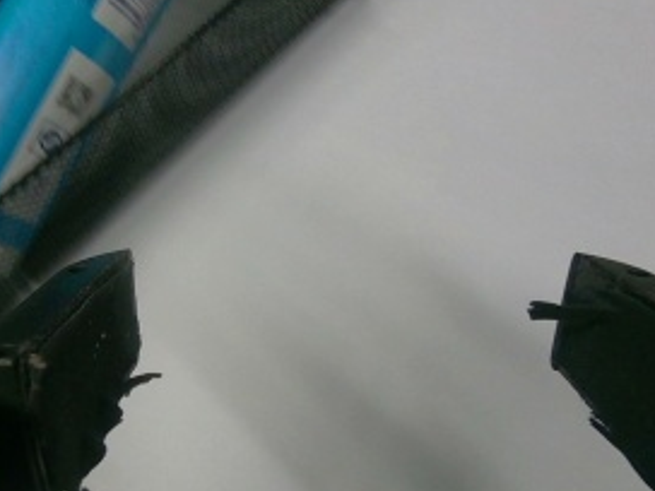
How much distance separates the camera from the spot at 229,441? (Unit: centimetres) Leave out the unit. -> 20.2
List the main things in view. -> Blue item, dark mesh, pale surface, gripper jaws
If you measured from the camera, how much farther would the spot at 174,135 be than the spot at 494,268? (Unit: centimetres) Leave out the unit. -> 4.5
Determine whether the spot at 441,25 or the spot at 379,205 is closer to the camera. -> spot at 379,205
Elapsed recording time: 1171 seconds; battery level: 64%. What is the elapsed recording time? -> 1171 seconds
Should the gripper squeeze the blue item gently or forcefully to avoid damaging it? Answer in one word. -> Gently
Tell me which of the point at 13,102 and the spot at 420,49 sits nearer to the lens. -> point at 13,102
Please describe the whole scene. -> Two dark, worn gripper jaws are held open over a plain pale surface. In the upper left corner, a bright blue item with white labels sits behind dark mesh. The space between the jaws is empty apart from soft shadows.
